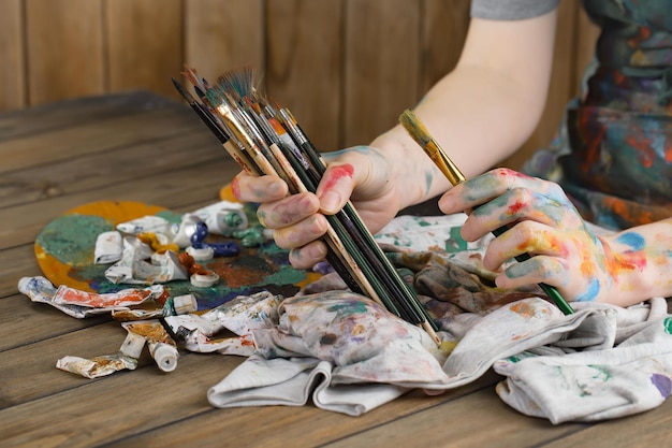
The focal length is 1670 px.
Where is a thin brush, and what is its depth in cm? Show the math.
Position in the image: (305, 176)
Endpoints: (193, 71), (438, 342)
Span in the image = √((438 - 193)² + (342 - 71)²) = 365 px
Physical span ≈ 33.3 cm
Distance from the camera = focal length × physical span / span in the image = 1670 × 33.3 / 365 = 152.4 cm
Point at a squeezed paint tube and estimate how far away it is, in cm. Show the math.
Position in the image: (86, 298)
Endpoints: (19, 291), (161, 301)
Span in the image = √((161 - 19)² + (301 - 291)²) = 142 px
Physical span ≈ 13.7 cm
Distance from the camera = focal length × physical span / span in the image = 1670 × 13.7 / 142 = 161.1 cm
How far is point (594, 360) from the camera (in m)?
1.442
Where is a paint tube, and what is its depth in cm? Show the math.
Position in the image: (229, 320)
Endpoints: (176, 334), (277, 308)
Span in the image = √((277 - 176)² + (334 - 308)²) = 104 px
Physical span ≈ 9.7 cm
Distance from the camera = focal length × physical span / span in the image = 1670 × 9.7 / 104 = 155.8 cm
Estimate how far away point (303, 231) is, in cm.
152.0
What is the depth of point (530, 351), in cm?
146.5
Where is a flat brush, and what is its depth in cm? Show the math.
Position in the image: (459, 178)
Endpoints: (402, 114), (569, 314)
Span in the image = √((569 - 402)² + (314 - 114)²) = 261 px
Physical span ≈ 23.6 cm
Distance from the camera = focal length × physical span / span in the image = 1670 × 23.6 / 261 = 151.0 cm
